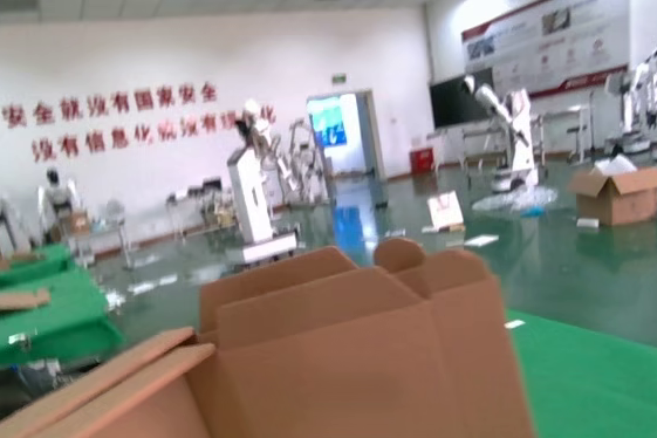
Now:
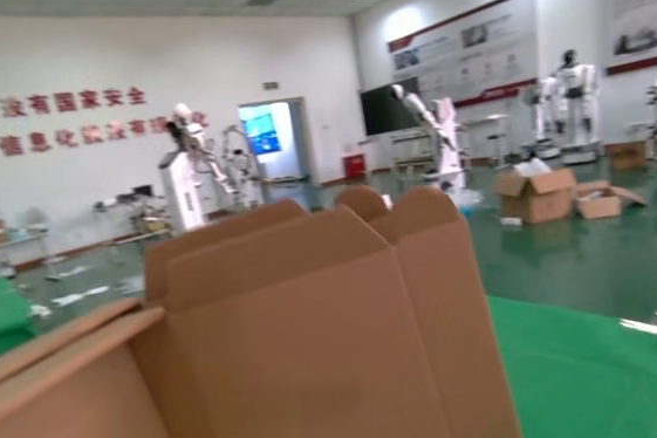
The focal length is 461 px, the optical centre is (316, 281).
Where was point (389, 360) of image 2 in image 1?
[419, 405]
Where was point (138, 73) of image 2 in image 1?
[211, 71]
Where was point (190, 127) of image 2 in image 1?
[258, 125]
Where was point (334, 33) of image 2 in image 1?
[405, 24]
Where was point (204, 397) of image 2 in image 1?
[248, 425]
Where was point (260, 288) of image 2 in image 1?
[300, 333]
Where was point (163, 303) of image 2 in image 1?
[213, 340]
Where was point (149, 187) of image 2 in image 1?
[218, 181]
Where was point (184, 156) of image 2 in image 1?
[251, 153]
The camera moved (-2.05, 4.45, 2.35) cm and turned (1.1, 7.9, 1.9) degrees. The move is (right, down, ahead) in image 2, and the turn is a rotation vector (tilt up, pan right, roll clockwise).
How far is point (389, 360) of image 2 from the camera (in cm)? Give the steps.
Same point in image 1: (419, 405)
Lens distortion: small
With the camera's turn undone = (419, 405) rotated by (-1.1, -7.9, -1.9) degrees = (358, 409)
Shift in y = 409 - 360 = 49 px
Pixels from centre = 409 - 281 = 128 px
Depth = (focal length * move down - pixels from centre * move ahead) / shift = (461 * 4.45 - 128 * 2.35) / 49 = (2051.45 - 300.8) / 49 = 1750.65 / 49 = 35.7 cm
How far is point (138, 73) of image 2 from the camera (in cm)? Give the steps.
Same point in image 1: (211, 71)
Lens distortion: small
With the camera's turn undone = (211, 71) rotated by (-1.1, -7.9, -1.9) degrees = (136, 78)
Shift in y = 78 - 73 = 5 px, too small to triangulate
Estimated depth ≈ 623.6 cm
